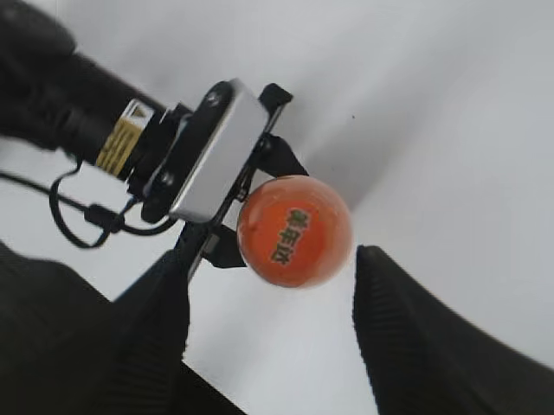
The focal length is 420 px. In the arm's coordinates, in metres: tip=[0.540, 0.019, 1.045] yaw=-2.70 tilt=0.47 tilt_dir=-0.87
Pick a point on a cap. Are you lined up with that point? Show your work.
Cap: at (294, 230)
Where the gripper would land: (287, 260)
Error right in the picture ≈ 0.002 m
Error up in the picture ≈ 0.012 m
Picture right, in the arm's axes = (cos(yaw), sin(yaw)) = (cos(-2.70), sin(-2.70)) = (-0.904, -0.427)
Picture up, in the arm's axes = (-sin(yaw), cos(yaw)) = (0.427, -0.904)
Move = error right · picture right + error up · picture up = 0.002 · (-0.904, -0.427) + 0.012 · (0.427, -0.904) = (0.003, -0.012) m
New position = tip + move = (0.540, 0.019) + (0.003, -0.012) = (0.543, 0.007) m
Length of the move = √(0.003² + (-0.012)²) = 0.012 m
Lined up (within 0.02 m)? 0.012 < 0.02, so yes
